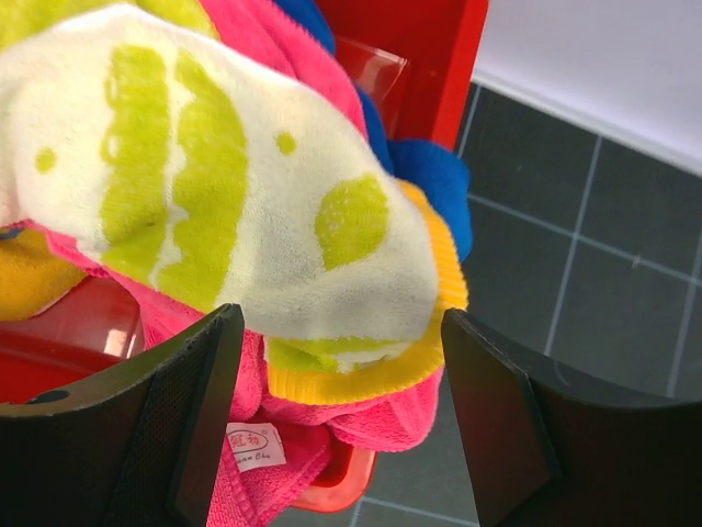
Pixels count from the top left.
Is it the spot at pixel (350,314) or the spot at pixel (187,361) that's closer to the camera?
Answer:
the spot at pixel (187,361)
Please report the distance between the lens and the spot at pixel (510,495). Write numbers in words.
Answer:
nine centimetres
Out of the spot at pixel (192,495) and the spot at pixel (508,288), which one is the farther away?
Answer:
the spot at pixel (508,288)
